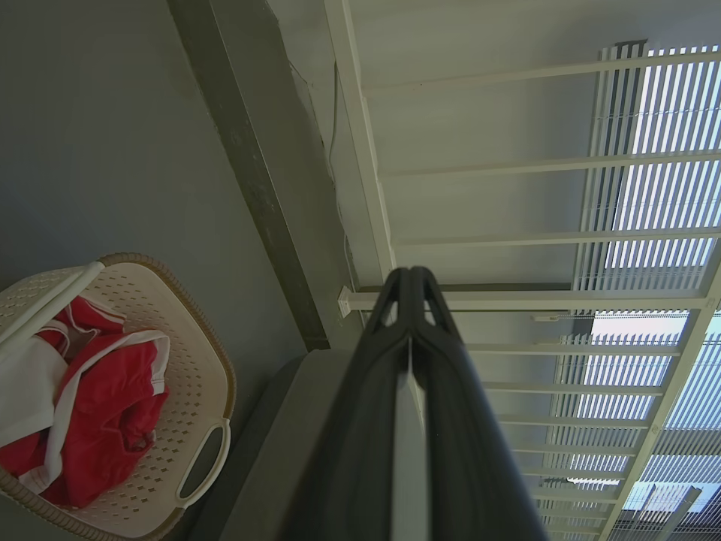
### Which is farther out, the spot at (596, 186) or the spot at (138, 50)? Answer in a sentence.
From the camera's viewpoint, the farther of the spot at (596, 186) and the spot at (138, 50) is the spot at (596, 186).

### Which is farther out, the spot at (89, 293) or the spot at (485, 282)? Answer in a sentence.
From the camera's viewpoint, the farther of the spot at (89, 293) and the spot at (485, 282) is the spot at (485, 282).

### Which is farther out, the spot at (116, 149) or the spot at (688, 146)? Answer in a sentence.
From the camera's viewpoint, the farther of the spot at (116, 149) and the spot at (688, 146) is the spot at (688, 146).

